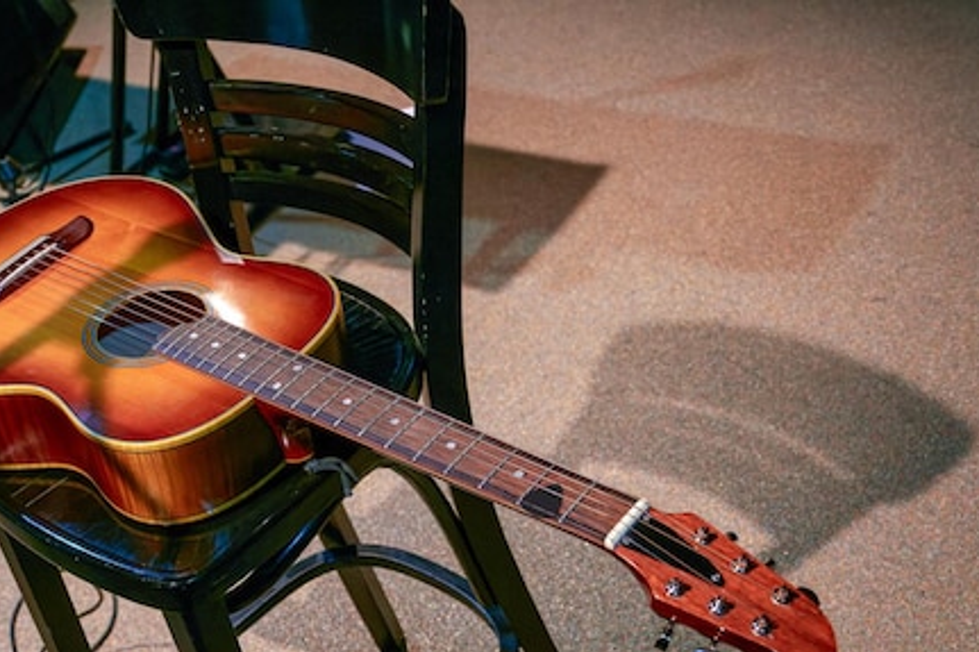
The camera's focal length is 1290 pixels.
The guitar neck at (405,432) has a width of 5 cm.
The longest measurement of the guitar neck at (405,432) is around 42 cm.
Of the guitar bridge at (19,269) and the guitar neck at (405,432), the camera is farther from the guitar bridge.
